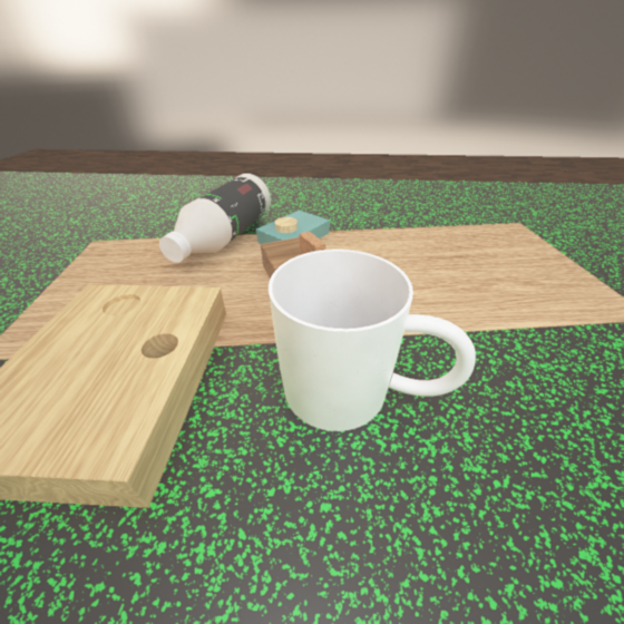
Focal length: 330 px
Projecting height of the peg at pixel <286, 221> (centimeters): 1
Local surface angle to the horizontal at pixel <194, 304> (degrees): 0
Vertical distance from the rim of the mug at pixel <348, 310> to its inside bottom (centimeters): 9
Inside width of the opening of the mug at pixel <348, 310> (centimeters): 8
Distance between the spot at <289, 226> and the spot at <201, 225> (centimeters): 10
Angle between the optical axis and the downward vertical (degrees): 51
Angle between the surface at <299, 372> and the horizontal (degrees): 88
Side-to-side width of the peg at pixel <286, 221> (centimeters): 3
